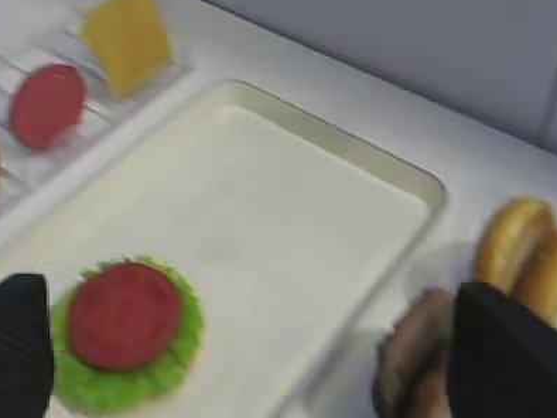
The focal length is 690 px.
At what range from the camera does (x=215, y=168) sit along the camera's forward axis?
2.052 ft

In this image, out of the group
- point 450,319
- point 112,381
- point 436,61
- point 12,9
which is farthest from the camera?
point 12,9

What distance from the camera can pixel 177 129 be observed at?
2.130ft

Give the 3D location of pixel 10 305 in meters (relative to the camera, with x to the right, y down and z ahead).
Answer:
(-0.039, 0.014, 0.102)

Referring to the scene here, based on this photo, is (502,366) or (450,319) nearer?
(502,366)

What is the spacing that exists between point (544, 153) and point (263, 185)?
0.254 meters

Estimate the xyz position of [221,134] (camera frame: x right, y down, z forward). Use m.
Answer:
(-0.055, -0.071, 0.654)

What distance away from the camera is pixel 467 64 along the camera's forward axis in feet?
2.024

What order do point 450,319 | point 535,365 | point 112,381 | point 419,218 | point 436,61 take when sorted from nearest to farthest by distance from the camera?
point 535,365 < point 450,319 < point 112,381 < point 419,218 < point 436,61

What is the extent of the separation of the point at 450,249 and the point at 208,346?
0.681 feet

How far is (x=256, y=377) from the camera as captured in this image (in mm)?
493

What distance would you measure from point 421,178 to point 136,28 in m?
0.306

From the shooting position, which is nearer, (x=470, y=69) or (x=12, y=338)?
(x=12, y=338)

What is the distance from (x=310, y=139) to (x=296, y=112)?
0.099ft

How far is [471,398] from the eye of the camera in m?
0.113

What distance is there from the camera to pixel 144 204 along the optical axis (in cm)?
60.0

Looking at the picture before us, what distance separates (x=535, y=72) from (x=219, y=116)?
287 millimetres

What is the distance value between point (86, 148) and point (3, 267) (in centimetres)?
14.7

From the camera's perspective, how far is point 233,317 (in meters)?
0.525

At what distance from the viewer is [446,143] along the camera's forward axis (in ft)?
2.086

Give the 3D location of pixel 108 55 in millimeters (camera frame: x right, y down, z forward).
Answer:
(-161, -145, 641)

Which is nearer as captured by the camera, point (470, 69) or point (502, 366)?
point (502, 366)

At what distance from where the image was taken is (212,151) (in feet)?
2.096
